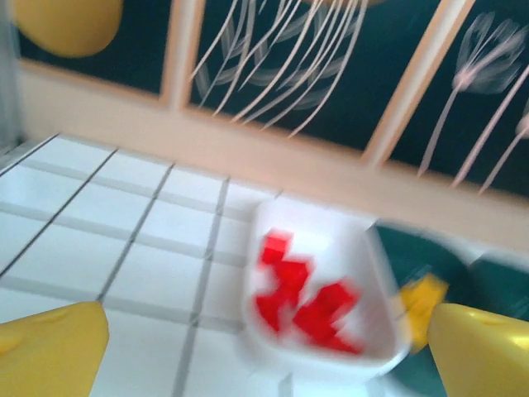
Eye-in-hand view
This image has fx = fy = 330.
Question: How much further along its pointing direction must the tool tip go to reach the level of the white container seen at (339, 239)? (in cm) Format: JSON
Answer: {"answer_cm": 33.8}

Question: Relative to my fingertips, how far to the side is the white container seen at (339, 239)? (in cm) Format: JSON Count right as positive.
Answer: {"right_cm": 10.9}

